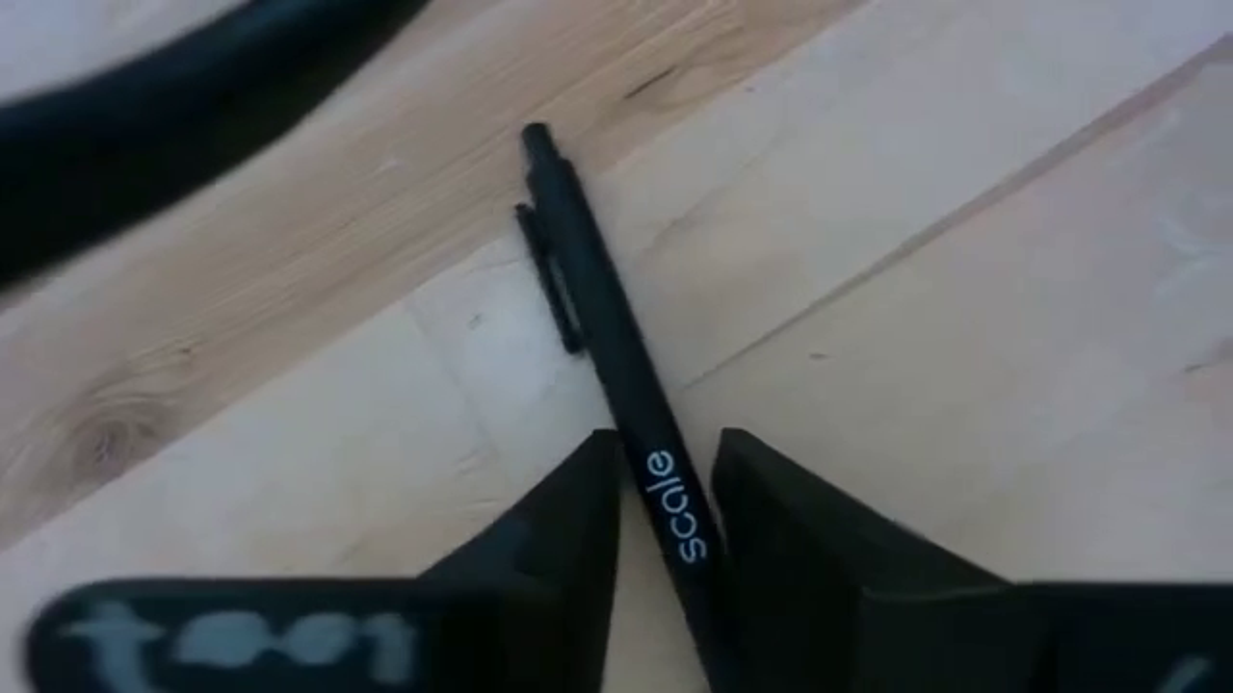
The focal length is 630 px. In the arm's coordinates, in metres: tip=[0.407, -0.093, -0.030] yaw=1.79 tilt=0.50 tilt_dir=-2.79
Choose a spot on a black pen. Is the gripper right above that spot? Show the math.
Black pen: at (600, 289)
Spot straight below the gripper: (678, 461)
Error right in the image ≈ -0.010 m
Error up in the image ≈ 0.023 m
Image right, in the arm's axes = (cos(yaw), sin(yaw)) = (cos(1.79), sin(1.79)) = (-0.217, 0.976)
Image up, in the arm's axes = (-sin(yaw), cos(yaw)) = (-0.976, -0.217)
Move = error right × image right + error up × image up = -0.010 × (-0.217, 0.976) + 0.023 × (-0.976, -0.217) = (-0.020, -0.015) m
New position = tip + move = (0.407, -0.093) + (-0.020, -0.015) = (0.387, -0.108) m
Length of the move = √((-0.020)² + (-0.015)²) = 0.025 m
Lined up (within 0.02 m)? 0.025 ≥ 0.02, so no
